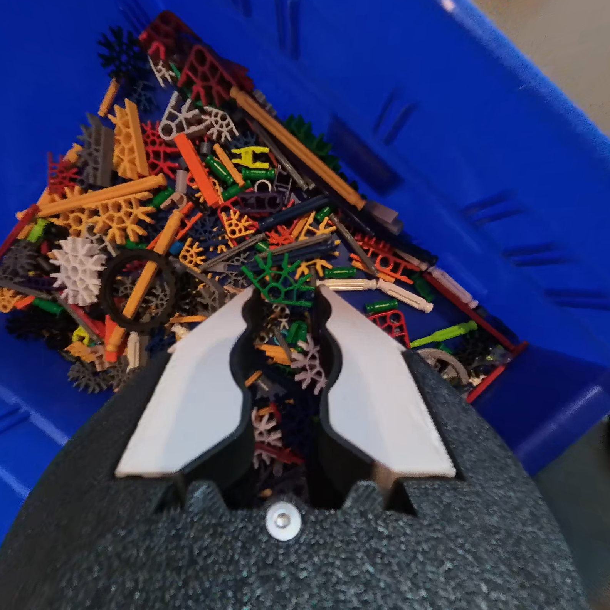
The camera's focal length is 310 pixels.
**Question:** I want the one farther from the camera, the big blue bin at (440, 120) or the spot at (180, 200).
Options: the spot at (180, 200) | the big blue bin at (440, 120)
**Answer:** the spot at (180, 200)

**Question:** I want the one farther from the camera, the spot at (29, 91) or the spot at (461, 159).
Options: the spot at (461, 159) | the spot at (29, 91)
**Answer:** the spot at (29, 91)

**Question:** I want the one farther from the camera, the spot at (528, 168) or the spot at (4, 231).
Options: the spot at (4, 231) | the spot at (528, 168)
**Answer:** the spot at (4, 231)

**Question:** What's the camera's distance to the spot at (31, 146)?
Options: 0.152 m | 0.302 m
**Answer:** 0.152 m

**Question:** distance camera the spot at (59, 33)
Options: 0.135 m | 0.094 m | 0.278 m | 0.194 m
**Answer:** 0.135 m

**Question:** In three-dimensional space, how far apart are the spot at (29, 91) and the big blue bin at (440, 120)?
Options: 0.039 m | 0.082 m | 0.174 m | 0.018 m
**Answer:** 0.174 m

**Question:** Between the spot at (461, 159) and the spot at (528, 168), how far is it?
Options: 0.020 m | 0.075 m | 0.039 m
**Answer:** 0.020 m

